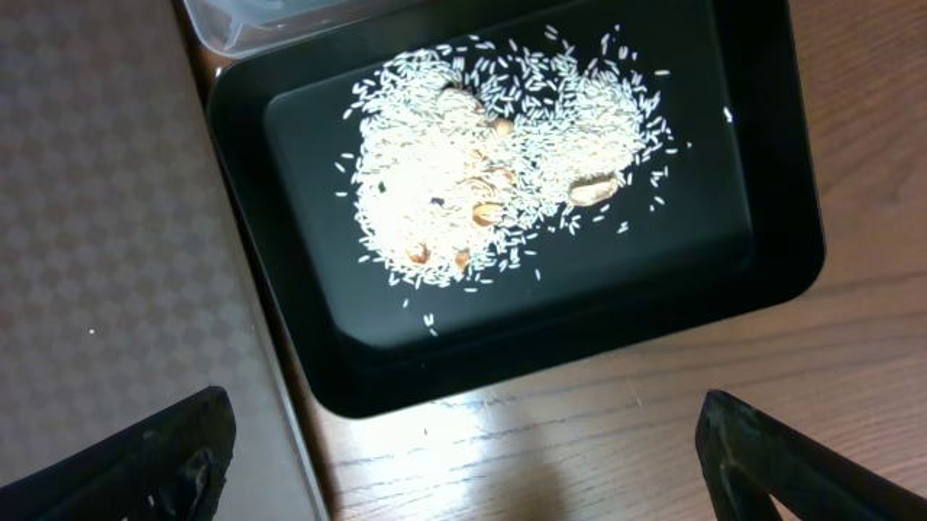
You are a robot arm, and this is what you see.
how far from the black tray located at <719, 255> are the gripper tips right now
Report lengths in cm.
23.6
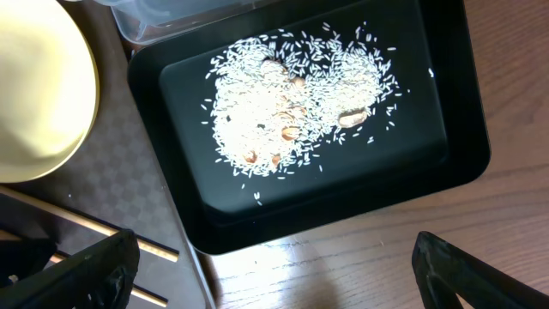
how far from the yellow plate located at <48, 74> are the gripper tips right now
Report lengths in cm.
28.6
